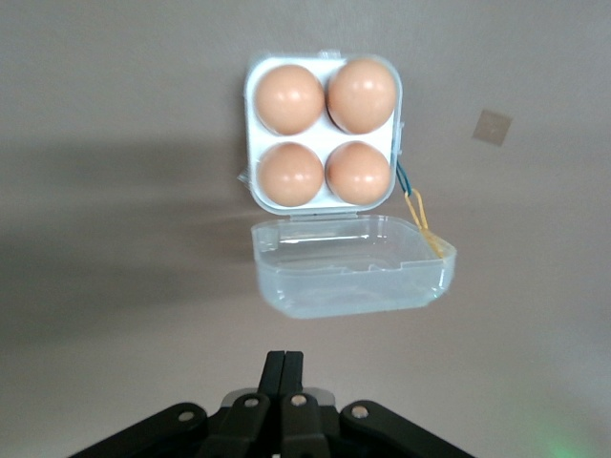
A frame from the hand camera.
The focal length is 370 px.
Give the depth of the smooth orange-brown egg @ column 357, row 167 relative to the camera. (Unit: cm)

23.7 cm.

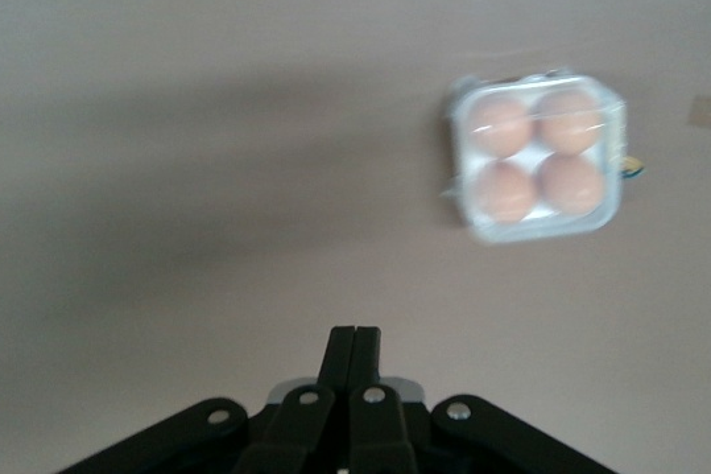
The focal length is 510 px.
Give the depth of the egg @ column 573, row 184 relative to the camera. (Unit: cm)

33.2 cm.

